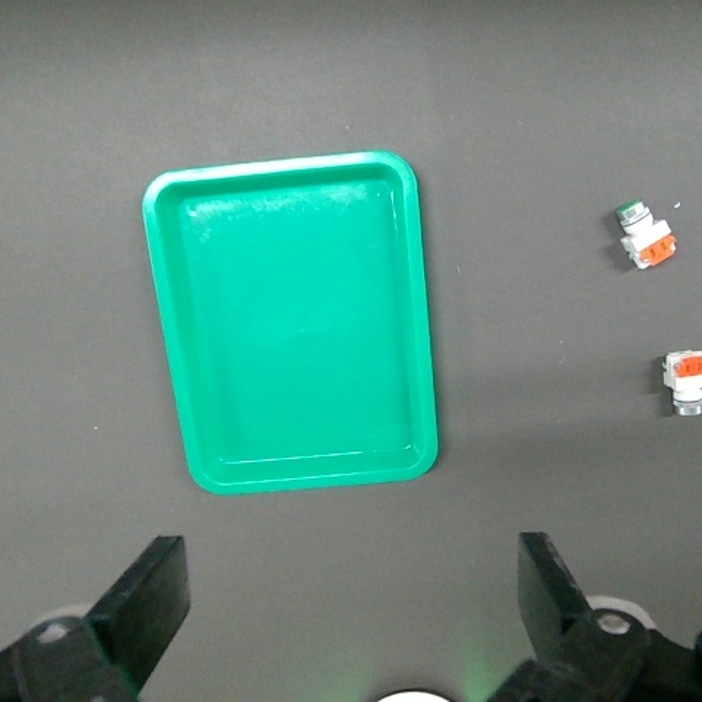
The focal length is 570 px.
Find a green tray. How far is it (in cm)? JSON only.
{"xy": [290, 266], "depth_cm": 57.6}
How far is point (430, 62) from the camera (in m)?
0.537
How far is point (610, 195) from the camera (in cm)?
56.3
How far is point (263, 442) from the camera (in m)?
0.617
